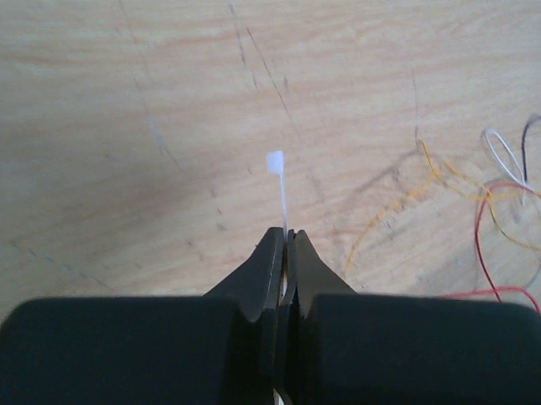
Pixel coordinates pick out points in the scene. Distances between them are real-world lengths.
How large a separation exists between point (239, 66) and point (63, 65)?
0.277ft

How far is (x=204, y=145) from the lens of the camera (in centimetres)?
19.0

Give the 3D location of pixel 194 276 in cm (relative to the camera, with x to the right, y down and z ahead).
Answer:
(-3.5, 3.5, 18.0)

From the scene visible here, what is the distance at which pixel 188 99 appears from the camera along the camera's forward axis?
7.41 inches

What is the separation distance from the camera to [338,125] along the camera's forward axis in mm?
239

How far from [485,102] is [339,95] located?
0.593ft

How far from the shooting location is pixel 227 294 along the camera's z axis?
8.3 centimetres

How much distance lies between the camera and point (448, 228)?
0.944 feet

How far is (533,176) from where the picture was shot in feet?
1.218

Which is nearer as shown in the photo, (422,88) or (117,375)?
(117,375)

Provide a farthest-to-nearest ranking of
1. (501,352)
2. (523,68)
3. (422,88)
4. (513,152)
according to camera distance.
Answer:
(523,68) > (513,152) > (422,88) > (501,352)

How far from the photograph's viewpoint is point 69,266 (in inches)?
6.07

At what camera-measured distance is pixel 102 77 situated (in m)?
0.168

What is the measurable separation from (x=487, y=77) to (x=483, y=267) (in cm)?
17.7

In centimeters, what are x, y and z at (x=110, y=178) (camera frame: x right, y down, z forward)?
(-6.9, -1.0, 16.6)

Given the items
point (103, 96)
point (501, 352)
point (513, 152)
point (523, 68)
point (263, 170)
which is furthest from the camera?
point (523, 68)

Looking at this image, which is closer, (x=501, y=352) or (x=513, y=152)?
(x=501, y=352)

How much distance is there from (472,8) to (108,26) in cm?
33.0

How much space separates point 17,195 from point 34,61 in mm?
55

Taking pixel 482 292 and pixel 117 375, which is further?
pixel 482 292

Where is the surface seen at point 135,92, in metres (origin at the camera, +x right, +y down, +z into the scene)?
(-0.061, -0.051, 0.175)

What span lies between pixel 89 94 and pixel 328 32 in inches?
6.07

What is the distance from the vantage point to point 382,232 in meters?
0.249
